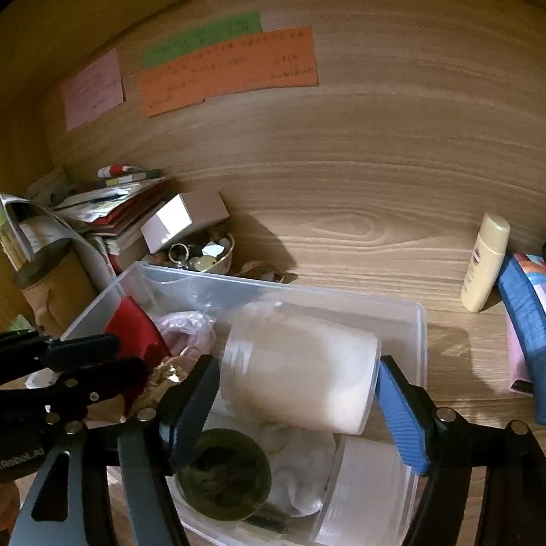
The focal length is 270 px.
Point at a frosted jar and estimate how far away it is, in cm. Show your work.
Position in the image: (299, 369)
Endpoints: (223, 354), (375, 386)
Size in the image = √((375 - 223)² + (386 - 354)²) = 155 px
True size ≈ 6.3 cm
Distance from the camera = focal length × true size / size in the image = 270 × 6.3 / 155 = 11.0 cm
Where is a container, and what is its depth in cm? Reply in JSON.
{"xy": [417, 333], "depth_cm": 14.6}
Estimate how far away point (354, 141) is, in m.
0.221
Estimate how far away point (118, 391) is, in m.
0.112
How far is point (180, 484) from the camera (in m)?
0.074
